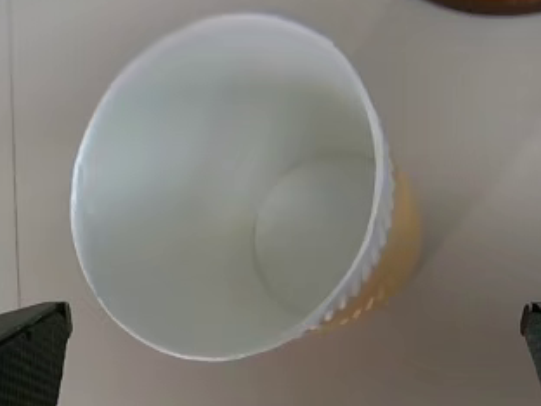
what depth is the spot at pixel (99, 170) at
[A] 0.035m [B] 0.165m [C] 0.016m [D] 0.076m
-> B
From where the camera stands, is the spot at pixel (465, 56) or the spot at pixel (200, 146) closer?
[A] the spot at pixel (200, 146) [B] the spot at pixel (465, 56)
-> A
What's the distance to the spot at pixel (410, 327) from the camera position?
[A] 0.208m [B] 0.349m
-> A
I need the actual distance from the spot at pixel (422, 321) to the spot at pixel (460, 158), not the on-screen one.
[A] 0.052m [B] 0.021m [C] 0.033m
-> A
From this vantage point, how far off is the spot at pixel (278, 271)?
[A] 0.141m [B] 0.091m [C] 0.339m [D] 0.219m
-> D
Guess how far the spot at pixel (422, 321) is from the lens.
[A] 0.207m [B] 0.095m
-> A
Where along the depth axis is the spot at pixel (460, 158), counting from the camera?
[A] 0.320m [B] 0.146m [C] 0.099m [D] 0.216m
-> D
